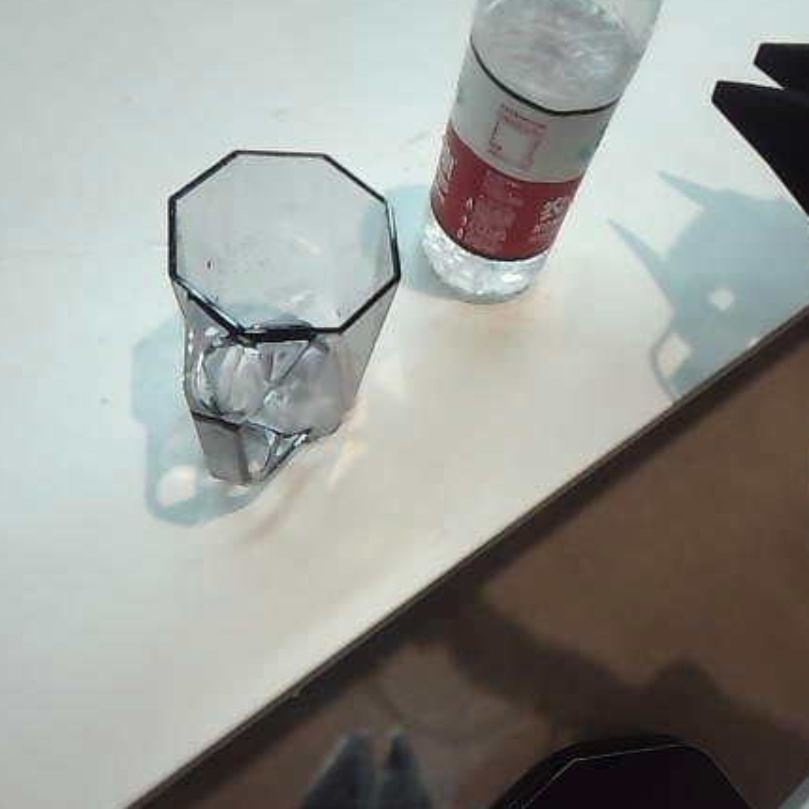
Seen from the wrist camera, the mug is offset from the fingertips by 7.8 centimetres to the left.
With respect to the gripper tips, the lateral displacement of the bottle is 3.2 centimetres to the right.
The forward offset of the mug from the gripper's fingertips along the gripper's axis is 31.0 centimetres.
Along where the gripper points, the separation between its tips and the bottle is 27.8 centimetres.
